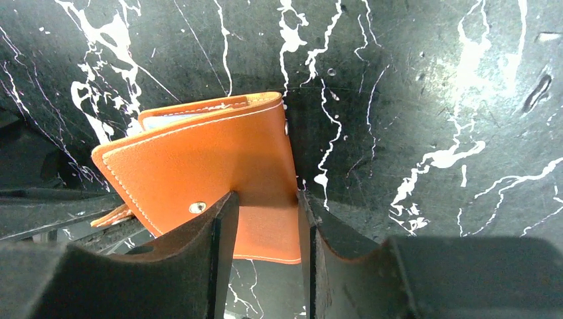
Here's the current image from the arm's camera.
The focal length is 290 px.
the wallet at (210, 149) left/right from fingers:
left: 2.3 centimeters
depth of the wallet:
12.5 centimeters
